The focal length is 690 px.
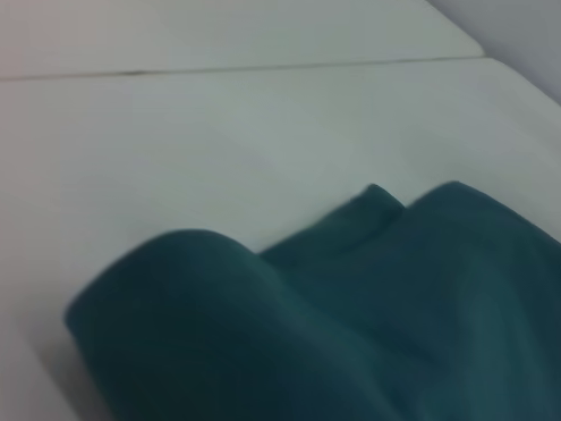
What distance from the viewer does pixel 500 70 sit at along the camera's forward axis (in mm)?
701

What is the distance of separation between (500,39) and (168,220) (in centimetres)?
55.2

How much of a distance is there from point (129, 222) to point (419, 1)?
567 millimetres

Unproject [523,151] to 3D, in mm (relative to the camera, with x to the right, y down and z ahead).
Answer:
(196, -48, 564)

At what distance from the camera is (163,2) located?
0.467m

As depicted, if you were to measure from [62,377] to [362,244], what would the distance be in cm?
16.7

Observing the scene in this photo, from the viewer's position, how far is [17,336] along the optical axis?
0.228m

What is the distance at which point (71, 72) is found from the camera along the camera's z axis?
1.172 ft

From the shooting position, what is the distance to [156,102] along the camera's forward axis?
1.221ft

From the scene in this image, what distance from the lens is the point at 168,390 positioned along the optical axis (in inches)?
8.15

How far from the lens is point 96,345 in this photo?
0.725 feet

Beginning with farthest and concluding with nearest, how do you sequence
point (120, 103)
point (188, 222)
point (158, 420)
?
1. point (120, 103)
2. point (188, 222)
3. point (158, 420)

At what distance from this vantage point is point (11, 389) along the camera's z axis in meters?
0.213

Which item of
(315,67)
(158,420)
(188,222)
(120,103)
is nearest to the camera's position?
(158,420)

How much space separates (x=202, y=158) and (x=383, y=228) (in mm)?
101

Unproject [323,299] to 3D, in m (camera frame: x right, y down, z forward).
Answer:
(0.018, 0.037, 0.289)

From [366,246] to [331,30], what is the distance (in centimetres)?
28.8

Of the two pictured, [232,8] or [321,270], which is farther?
[232,8]

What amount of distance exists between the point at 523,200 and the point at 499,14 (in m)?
0.323

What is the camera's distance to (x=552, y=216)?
0.493 meters

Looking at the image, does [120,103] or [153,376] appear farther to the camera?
[120,103]

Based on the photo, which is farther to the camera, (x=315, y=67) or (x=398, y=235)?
(x=315, y=67)

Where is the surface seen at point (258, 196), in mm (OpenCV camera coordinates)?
(-11, -7, 350)
